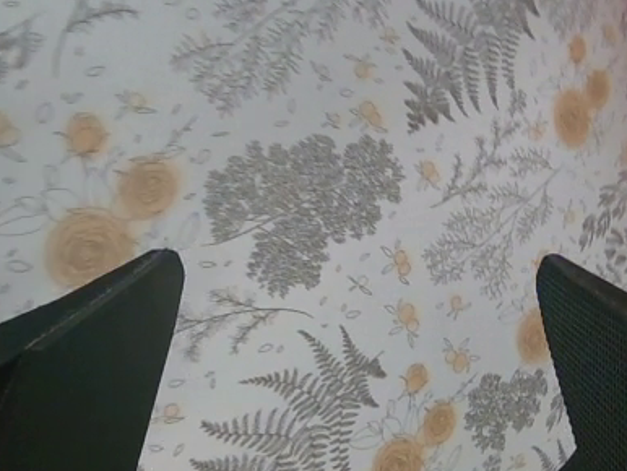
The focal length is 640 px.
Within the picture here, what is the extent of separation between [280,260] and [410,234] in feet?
0.307

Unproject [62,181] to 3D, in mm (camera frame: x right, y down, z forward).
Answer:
(-117, -26, 305)

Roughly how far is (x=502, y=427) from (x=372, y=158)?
0.225 meters

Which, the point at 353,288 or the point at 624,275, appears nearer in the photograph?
the point at 353,288

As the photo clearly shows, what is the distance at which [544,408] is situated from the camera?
0.486 meters

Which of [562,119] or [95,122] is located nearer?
[95,122]

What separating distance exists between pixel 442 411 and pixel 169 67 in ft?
0.924

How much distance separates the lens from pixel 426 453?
429 millimetres

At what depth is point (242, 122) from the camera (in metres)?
0.347

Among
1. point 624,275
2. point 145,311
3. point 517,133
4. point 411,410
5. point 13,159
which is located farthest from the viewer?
point 624,275

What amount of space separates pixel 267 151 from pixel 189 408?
14.2cm

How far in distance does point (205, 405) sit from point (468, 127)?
0.802ft

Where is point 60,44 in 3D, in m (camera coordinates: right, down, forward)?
(-0.118, -0.089, 0.299)

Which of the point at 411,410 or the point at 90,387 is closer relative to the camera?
the point at 90,387

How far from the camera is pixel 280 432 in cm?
37.2

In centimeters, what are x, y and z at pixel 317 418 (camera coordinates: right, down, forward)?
(0.3, 10.7, 38.4)

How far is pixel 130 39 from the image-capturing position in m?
0.314

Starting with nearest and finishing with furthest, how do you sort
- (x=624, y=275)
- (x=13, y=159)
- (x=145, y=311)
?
(x=145, y=311), (x=13, y=159), (x=624, y=275)

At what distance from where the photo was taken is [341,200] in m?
0.382

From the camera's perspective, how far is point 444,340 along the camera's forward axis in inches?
16.94

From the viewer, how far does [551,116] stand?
0.471 meters

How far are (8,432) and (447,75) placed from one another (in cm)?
37.9

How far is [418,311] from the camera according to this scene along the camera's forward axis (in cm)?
41.7
